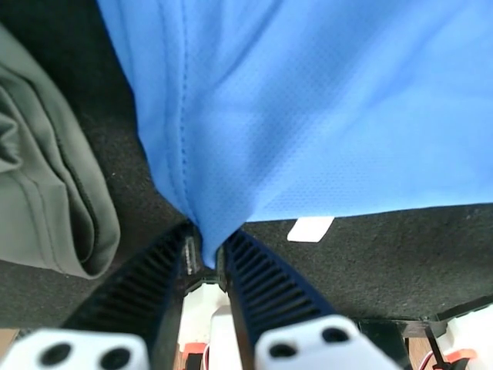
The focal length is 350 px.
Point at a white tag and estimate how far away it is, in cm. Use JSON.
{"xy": [310, 228], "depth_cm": 18.0}
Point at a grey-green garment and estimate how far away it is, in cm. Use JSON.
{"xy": [46, 193], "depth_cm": 15.1}
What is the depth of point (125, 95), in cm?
13.3
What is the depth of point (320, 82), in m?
0.121
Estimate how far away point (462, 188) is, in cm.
15.4
